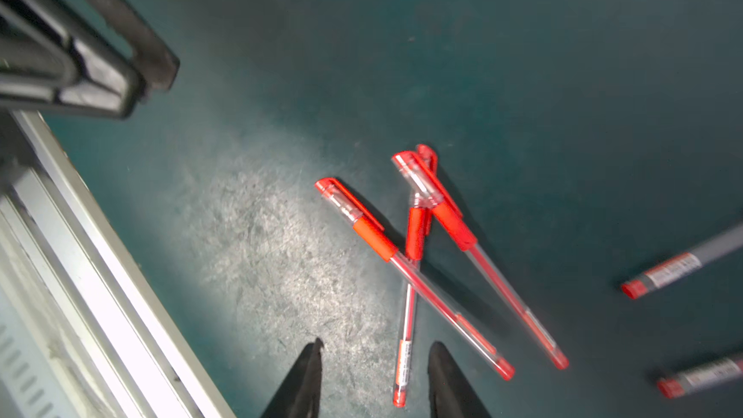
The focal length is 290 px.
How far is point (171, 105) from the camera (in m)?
0.207
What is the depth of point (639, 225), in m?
0.167
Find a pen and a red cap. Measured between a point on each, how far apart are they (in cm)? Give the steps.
Pen: at (337, 195), depth ≈ 18.5 cm
Red cap: at (634, 288), depth ≈ 16.4 cm
Offset across the image ≈ 17.8 cm
Depth offset = 18.5 − 16.4 = 2.1 cm
Straight-line distance = √(offset across the image² + depth offset²) = √(17.8² + 2.1²) = 17.9 cm
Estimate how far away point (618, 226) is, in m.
0.168
